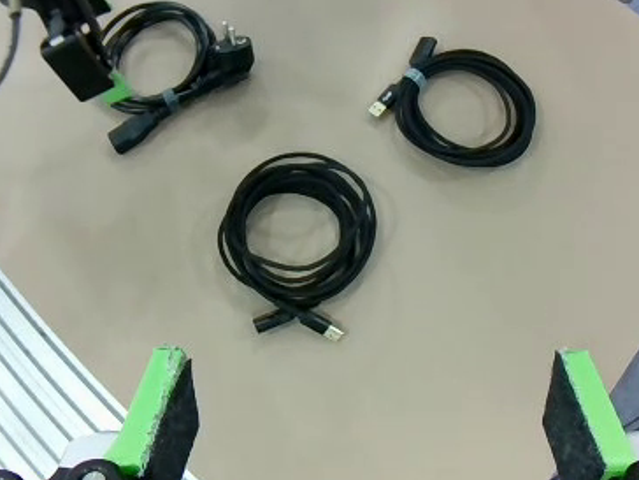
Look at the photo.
Question: What depth does the camera see the spot at pixel <20, 97> at?
Answer: 59.9 centimeters

Question: What's the camera depth reading for the spot at pixel <348, 271>?
Answer: 49.8 centimeters

Question: How far is the spot at pixel <369, 419> from me, looking through this camera?
Answer: 48.5 centimeters

Question: I'm wondering how far the spot at pixel <369, 419> is from the spot at pixel <348, 271>.
Answer: 11.8 centimeters

